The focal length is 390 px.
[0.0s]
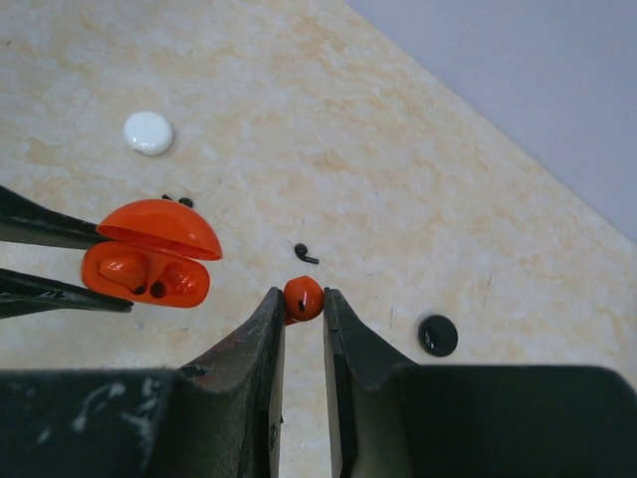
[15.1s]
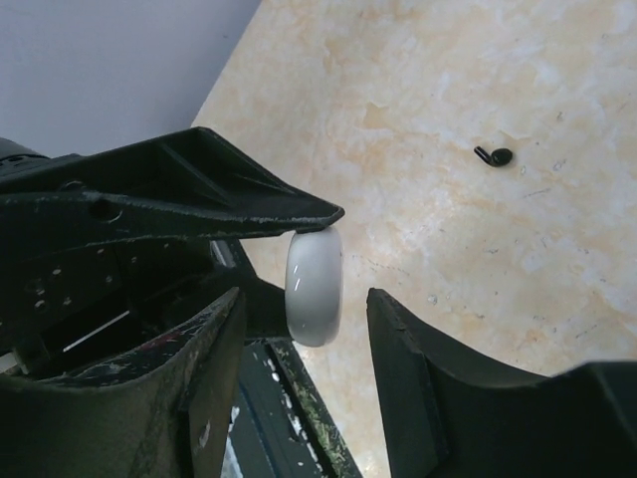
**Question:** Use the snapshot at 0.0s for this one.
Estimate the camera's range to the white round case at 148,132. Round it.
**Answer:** About 41 centimetres.

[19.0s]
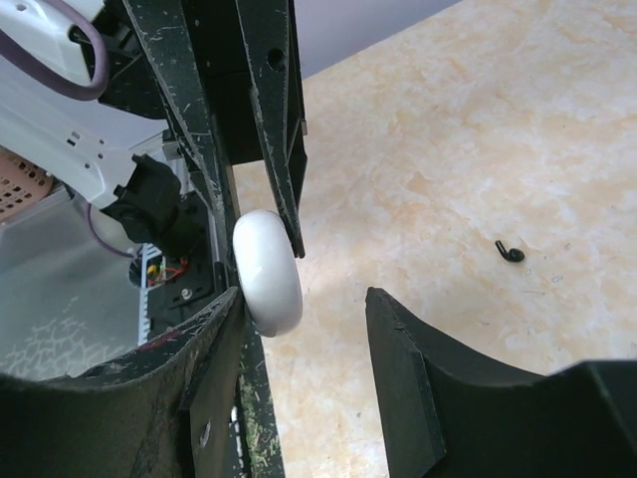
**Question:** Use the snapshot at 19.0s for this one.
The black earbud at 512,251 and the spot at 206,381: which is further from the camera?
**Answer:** The black earbud at 512,251.

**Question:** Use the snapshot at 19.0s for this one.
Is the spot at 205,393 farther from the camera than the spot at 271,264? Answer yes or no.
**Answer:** No.

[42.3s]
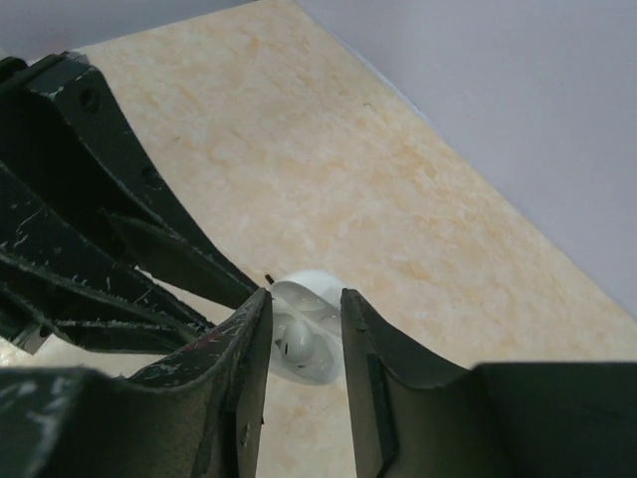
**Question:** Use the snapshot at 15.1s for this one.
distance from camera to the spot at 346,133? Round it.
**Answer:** The spot at 346,133 sits about 44 centimetres away.

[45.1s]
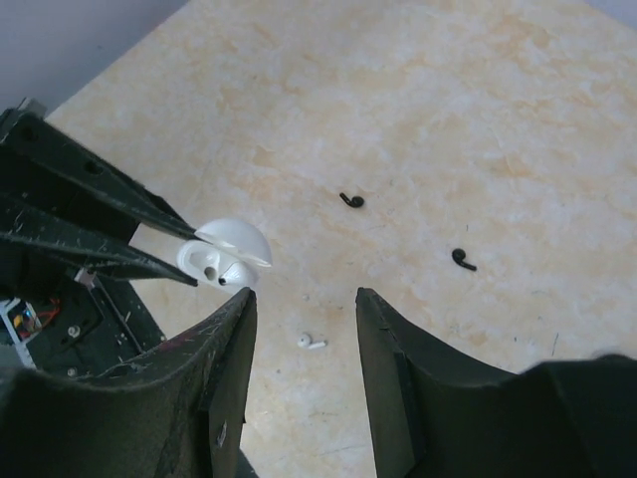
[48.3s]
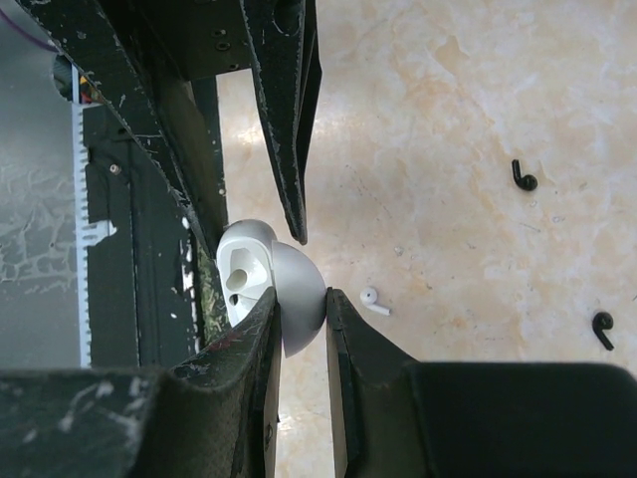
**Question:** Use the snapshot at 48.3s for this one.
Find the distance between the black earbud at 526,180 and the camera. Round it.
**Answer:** Close to 35 centimetres.

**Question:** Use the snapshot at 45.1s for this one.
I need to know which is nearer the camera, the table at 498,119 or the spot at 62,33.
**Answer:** The table at 498,119, I think.

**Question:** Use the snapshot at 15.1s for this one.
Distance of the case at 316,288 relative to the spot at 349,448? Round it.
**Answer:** About 31 centimetres, straight-line.

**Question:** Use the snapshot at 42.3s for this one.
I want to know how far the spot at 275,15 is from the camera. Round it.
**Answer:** 73 centimetres.

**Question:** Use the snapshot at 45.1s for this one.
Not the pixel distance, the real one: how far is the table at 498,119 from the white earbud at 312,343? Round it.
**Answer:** I'd say 36 centimetres.

